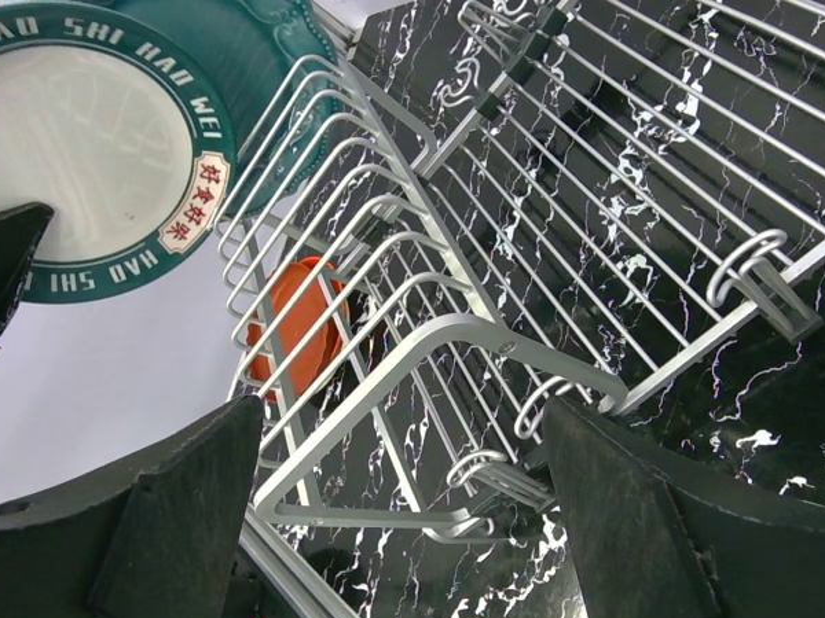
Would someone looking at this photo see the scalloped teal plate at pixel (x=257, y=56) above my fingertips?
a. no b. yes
b. yes
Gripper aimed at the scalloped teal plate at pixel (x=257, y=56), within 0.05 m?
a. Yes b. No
b. No
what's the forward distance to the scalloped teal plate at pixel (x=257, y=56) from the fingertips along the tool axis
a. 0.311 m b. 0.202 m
a. 0.311 m
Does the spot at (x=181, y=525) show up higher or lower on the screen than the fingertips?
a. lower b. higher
a. lower
